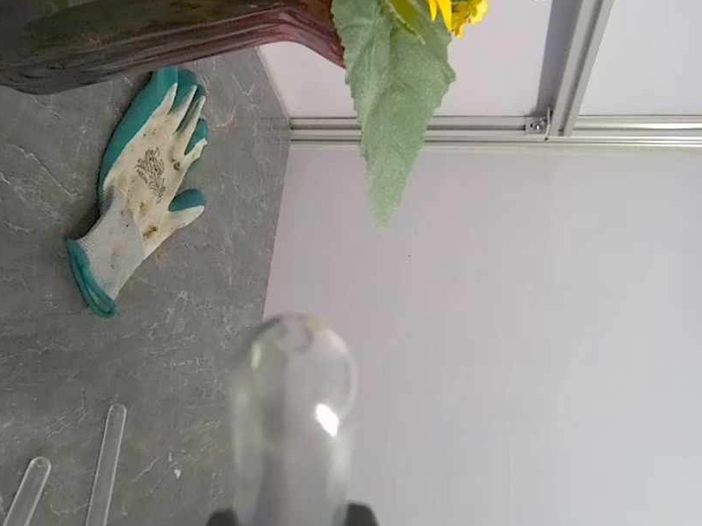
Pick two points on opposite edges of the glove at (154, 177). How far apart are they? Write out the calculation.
Actual size: about 20.4 cm
Endpoints: (97, 314), (196, 81)
Apparent size = sqrt((196 - 97)^2 + (314 - 81)^2) = 253 px
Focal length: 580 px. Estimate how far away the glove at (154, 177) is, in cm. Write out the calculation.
Distance = focal length * actual size / apparent size = 580 * 20.4 / 253 = 46.8 cm
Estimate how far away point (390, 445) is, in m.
0.741
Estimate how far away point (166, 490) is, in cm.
55.0
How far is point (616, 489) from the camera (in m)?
0.671
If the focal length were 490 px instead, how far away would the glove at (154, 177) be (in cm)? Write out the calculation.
Distance = focal length * actual size / apparent size = 490 * 20.4 / 253 = 39.5 cm
